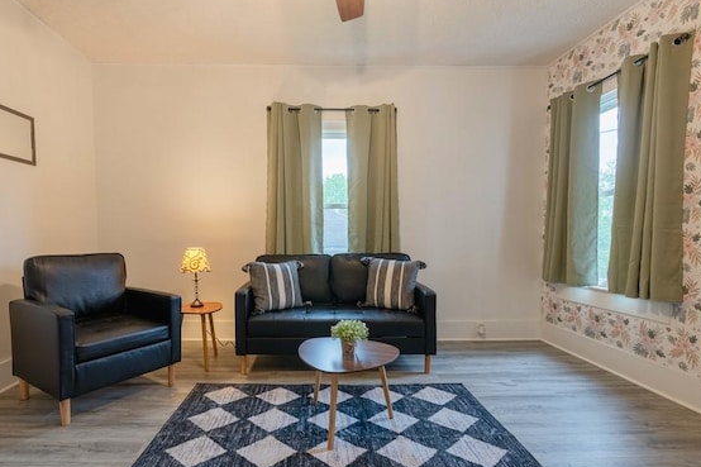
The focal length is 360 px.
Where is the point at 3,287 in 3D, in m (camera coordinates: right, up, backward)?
(-2.47, -0.39, -2.46)

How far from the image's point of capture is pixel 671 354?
255 cm

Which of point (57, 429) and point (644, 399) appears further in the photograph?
point (644, 399)

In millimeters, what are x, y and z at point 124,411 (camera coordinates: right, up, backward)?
(-1423, -1121, -2208)

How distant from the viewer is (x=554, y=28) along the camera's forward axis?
3.07 m

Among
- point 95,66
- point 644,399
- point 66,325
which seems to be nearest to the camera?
point 66,325

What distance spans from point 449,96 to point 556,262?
1.91m

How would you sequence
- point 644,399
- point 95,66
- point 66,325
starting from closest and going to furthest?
point 66,325 < point 644,399 < point 95,66

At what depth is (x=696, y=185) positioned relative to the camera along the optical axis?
7.83 feet

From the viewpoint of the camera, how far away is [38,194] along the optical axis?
2809mm

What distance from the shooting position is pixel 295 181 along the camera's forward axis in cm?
356

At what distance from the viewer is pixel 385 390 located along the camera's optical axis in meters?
2.13

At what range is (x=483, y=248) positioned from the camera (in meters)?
3.80

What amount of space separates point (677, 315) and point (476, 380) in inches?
54.2

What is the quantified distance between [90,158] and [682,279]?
4.96m

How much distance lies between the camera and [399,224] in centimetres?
367

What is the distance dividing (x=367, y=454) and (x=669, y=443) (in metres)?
1.64

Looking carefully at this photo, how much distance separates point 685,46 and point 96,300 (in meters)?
4.35

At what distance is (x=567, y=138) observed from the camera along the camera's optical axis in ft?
11.0

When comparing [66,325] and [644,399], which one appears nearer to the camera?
[66,325]

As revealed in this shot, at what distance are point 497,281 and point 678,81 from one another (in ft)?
6.90

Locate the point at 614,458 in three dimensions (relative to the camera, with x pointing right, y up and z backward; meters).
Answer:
(1.32, -1.13, -1.88)

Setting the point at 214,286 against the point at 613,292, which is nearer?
the point at 613,292
